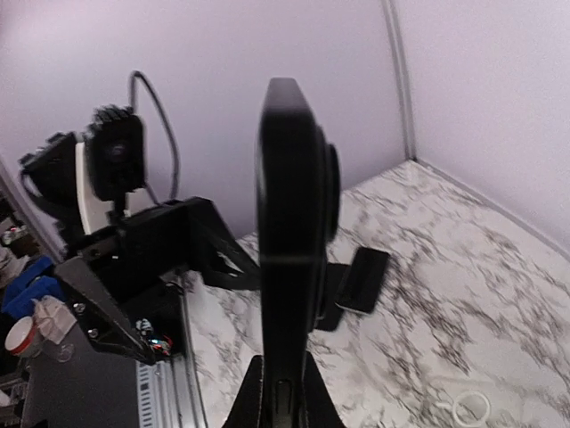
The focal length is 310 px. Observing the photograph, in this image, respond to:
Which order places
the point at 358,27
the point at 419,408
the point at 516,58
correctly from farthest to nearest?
the point at 358,27, the point at 516,58, the point at 419,408

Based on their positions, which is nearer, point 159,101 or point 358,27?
point 159,101

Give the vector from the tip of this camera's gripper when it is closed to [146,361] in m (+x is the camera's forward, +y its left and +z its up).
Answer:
(0.035, 0.065, -0.021)

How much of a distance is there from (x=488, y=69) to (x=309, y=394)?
674 mm

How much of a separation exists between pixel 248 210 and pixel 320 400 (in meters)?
0.74

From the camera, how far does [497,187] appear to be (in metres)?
0.58

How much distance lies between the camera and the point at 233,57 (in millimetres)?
610

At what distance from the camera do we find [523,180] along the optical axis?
502 millimetres

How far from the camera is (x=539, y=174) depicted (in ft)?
1.49

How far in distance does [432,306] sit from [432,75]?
0.55 metres

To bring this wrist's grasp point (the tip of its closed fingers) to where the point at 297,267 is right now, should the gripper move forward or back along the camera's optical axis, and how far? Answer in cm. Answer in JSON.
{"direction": "back", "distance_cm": 5.0}

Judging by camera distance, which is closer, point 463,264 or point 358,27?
point 463,264

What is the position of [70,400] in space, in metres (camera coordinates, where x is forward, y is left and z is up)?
(0.463, 0.438, -0.400)

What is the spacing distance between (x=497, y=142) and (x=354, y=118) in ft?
1.23

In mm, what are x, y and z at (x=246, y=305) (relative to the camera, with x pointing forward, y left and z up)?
(585, 61, -184)

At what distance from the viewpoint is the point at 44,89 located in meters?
0.49

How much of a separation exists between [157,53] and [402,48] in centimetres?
61.1

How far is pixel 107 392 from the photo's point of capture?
472mm

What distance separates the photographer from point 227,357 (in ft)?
1.63

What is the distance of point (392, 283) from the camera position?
524mm

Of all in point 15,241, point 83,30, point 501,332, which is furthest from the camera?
point 15,241

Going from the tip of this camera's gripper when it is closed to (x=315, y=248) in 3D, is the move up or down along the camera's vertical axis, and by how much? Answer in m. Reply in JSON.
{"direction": "up", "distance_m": 0.047}

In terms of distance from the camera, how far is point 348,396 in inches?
15.04

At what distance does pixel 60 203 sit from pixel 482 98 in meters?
0.74

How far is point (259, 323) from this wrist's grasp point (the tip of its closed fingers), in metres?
0.47

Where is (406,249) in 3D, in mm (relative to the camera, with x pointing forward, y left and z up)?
(578, -259, -75)

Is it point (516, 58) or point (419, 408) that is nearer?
point (419, 408)
